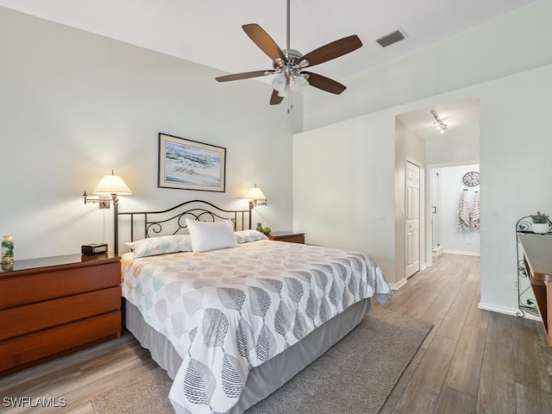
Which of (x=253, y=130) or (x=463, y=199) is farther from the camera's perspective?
(x=463, y=199)

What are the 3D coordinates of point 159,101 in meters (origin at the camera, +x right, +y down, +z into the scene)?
(-1.54, -1.39, 3.23)

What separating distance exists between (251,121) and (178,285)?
3.35 m

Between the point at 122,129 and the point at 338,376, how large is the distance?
336cm

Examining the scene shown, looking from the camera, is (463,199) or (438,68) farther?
(463,199)

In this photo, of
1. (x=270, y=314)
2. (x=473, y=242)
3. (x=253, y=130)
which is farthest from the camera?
(x=473, y=242)

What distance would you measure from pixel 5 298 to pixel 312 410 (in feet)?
7.57

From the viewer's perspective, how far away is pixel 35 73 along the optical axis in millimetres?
2436

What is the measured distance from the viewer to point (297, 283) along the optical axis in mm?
1810

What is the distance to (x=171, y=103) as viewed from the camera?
3.34 meters

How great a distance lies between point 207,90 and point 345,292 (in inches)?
134

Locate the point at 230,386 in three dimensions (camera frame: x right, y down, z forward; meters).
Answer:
(-0.23, 0.91, 1.24)

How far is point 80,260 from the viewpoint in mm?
2199

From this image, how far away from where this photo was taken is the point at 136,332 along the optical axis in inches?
88.3

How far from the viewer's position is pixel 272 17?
9.60 feet

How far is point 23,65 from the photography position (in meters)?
2.38

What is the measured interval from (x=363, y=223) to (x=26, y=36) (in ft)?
15.2

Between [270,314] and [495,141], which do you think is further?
[495,141]

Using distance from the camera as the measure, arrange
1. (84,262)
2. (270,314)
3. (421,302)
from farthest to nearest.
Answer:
1. (421,302)
2. (84,262)
3. (270,314)

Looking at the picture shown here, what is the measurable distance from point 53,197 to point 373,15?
410 cm

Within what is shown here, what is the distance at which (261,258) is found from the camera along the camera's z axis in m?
2.48

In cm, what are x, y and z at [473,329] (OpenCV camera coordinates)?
(200, 125, 250)

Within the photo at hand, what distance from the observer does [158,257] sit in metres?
2.54
